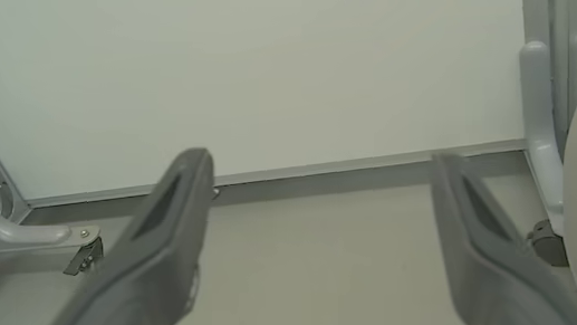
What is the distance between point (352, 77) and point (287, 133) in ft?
0.492

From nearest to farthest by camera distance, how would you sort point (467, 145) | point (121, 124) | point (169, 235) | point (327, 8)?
point (169, 235) → point (327, 8) → point (467, 145) → point (121, 124)

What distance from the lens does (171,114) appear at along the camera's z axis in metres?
0.921

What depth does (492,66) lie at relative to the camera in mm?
775

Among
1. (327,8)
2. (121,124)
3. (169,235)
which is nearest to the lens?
(169,235)

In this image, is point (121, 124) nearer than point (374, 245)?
No

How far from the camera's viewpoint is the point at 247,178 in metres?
0.969

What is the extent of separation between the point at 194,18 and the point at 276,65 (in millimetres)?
141

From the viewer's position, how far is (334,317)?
2.480ft

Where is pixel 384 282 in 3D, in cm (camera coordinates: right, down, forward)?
(13.4, 16.7, 77.9)

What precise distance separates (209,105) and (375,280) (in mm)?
380

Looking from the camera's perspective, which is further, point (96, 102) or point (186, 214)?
point (96, 102)

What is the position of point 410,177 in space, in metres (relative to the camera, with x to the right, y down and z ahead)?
(0.211, 0.025, 0.955)

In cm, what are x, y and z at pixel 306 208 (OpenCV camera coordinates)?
(3.1, 7.9, 96.7)

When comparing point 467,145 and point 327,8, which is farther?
point 467,145

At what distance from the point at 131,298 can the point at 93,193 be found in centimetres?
104.0

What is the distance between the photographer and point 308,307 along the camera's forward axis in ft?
2.565

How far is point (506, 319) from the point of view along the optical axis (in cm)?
7.8

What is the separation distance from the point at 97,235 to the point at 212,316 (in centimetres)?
26.5

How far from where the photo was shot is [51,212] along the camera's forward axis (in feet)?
3.649

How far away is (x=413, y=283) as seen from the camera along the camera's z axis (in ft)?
2.510

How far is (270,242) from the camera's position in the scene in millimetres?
917
